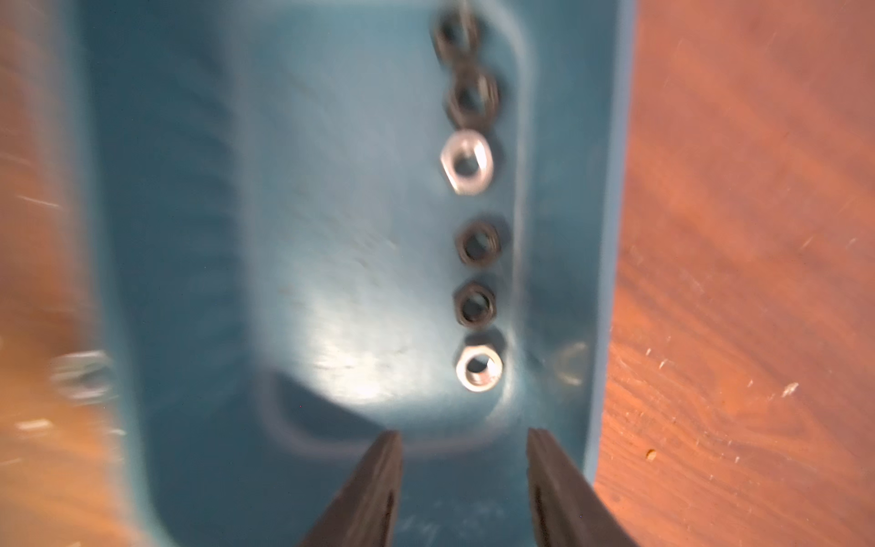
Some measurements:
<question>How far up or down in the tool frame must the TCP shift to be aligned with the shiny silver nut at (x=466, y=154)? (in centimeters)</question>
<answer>6.9 centimeters up</answer>
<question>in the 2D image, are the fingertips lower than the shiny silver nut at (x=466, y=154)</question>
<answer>yes</answer>
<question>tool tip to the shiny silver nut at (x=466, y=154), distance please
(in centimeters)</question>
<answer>13.0 centimeters</answer>
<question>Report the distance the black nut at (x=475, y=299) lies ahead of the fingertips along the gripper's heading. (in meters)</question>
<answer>0.086 meters</answer>
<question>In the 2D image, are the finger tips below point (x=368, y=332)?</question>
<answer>yes</answer>
